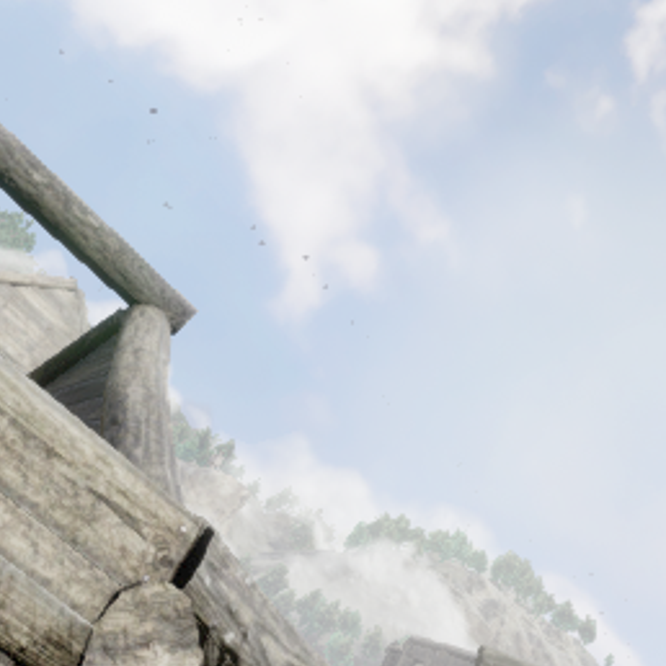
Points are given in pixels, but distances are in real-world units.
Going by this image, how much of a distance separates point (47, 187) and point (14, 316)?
62.2ft

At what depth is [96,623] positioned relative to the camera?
404 centimetres

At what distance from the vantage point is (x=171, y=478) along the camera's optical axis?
16.7ft

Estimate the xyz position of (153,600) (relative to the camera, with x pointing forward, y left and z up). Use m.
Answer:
(4.17, 0.72, -1.08)

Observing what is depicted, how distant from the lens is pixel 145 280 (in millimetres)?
9254

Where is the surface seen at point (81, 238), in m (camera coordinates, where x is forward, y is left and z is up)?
(9.04, 2.49, 1.10)

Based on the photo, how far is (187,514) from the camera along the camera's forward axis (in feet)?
14.6

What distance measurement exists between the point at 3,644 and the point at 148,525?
0.69 m

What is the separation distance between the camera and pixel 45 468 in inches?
162

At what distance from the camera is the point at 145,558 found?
14.1ft

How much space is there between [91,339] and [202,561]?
558 cm

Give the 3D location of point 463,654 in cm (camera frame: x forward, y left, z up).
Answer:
(4557, -709, -1528)

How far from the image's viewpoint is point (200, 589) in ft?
14.1

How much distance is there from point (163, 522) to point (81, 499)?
0.40 metres

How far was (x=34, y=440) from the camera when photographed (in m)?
4.12

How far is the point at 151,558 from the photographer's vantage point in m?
4.30
